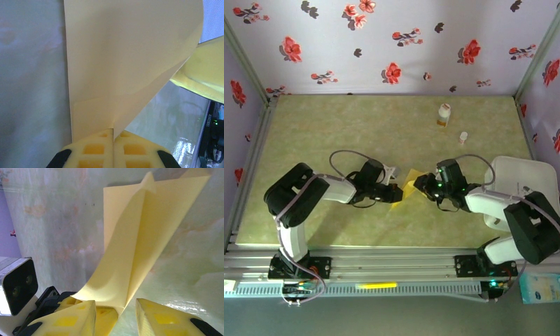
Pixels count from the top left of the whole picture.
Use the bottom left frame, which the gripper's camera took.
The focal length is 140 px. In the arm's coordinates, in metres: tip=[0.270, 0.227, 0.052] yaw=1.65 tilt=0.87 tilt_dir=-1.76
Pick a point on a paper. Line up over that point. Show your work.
Paper: at (140, 238)
Where the gripper would land: (149, 286)
Error right in the image ~ -0.007 m
Error up in the image ~ 0.043 m
Image right, in the arm's axes = (cos(yaw), sin(yaw)) = (cos(1.65), sin(1.65)) = (-0.079, 0.997)
Image up, in the arm's axes = (-sin(yaw), cos(yaw)) = (-0.997, -0.079)
Move = error right * image right + error up * image up = -0.007 * (-0.079, 0.997) + 0.043 * (-0.997, -0.079) = (-0.042, -0.010) m
Target = tip + move = (0.270, 0.227) + (-0.042, -0.010) = (0.228, 0.217) m
Distance to move = sqrt((-0.042)**2 + (-0.010)**2) = 0.043 m
Lined up to begin with (within 0.02 m)? 0.043 >= 0.02, so no
